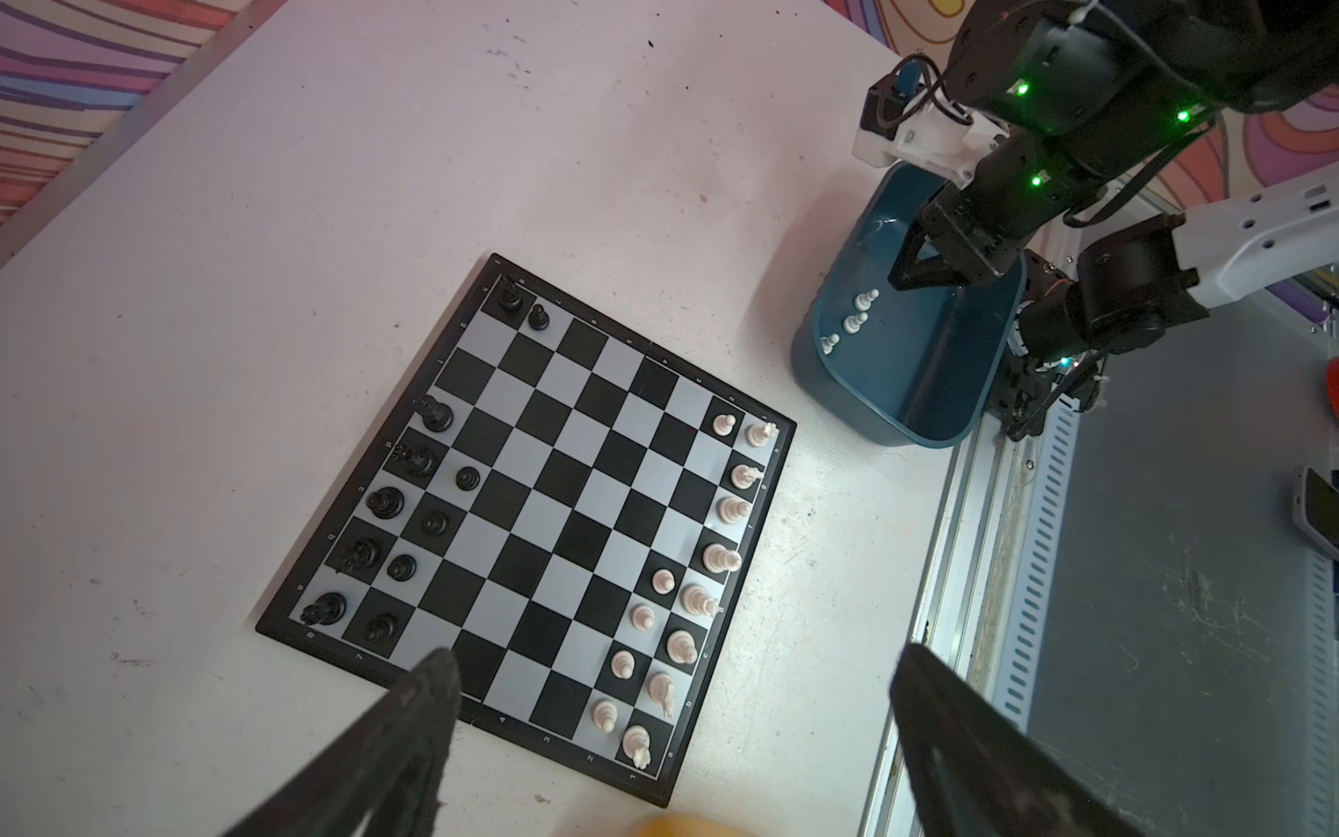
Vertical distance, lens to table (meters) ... 0.374
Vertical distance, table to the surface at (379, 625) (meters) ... 0.023
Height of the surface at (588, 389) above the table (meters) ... 0.017
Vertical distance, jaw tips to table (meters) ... 0.273
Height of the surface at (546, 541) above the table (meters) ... 0.017
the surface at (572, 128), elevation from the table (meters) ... 0.000
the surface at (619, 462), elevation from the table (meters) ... 0.017
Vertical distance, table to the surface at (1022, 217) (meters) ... 0.171
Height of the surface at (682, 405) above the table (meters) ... 0.016
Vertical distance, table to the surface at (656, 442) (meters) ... 0.017
